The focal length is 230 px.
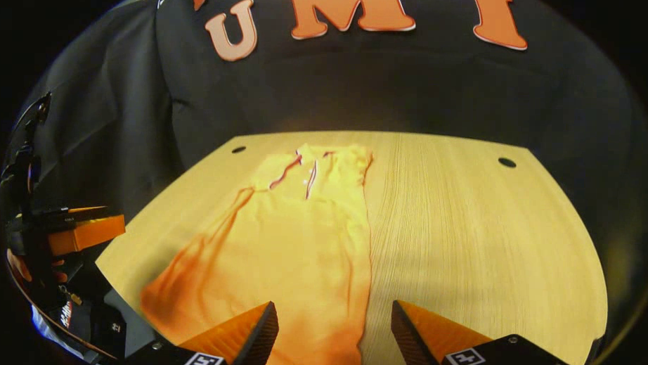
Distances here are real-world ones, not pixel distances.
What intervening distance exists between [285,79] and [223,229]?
0.563 metres

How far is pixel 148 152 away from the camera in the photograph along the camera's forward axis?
70.7 cm

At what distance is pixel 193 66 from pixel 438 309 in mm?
1057

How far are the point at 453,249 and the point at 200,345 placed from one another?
0.307 m

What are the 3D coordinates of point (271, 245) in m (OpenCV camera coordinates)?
(-0.077, 0.103, 0.310)

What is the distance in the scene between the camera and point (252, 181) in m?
0.504

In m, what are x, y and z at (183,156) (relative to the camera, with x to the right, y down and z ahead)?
(-0.631, -0.154, 0.878)

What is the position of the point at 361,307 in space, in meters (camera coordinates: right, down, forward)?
(0.042, 0.155, 0.210)

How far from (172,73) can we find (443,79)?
98.6cm

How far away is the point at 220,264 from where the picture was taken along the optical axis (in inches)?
11.29

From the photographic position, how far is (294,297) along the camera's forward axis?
0.232 metres

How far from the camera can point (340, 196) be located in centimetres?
40.0

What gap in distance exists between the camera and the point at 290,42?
0.555 metres

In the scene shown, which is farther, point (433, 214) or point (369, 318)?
point (433, 214)

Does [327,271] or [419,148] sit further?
[419,148]

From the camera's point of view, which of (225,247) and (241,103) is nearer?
(225,247)

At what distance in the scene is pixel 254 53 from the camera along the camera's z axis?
611mm

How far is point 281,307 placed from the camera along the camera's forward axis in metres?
0.220

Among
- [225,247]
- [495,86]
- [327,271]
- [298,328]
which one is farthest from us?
[495,86]

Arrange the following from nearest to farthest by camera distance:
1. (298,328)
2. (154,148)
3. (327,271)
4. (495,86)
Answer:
(298,328)
(327,271)
(495,86)
(154,148)

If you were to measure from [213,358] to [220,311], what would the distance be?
0.202 metres

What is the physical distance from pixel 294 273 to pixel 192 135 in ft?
2.894

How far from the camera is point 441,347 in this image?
0.066m
